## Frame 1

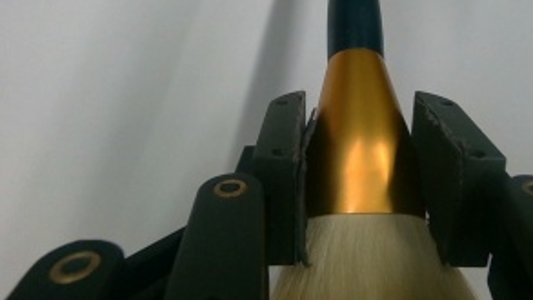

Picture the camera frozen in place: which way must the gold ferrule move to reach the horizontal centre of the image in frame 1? Left
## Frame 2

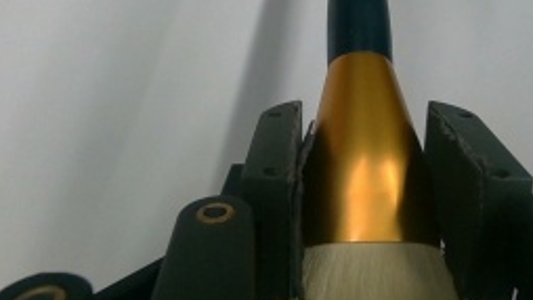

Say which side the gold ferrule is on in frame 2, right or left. Right
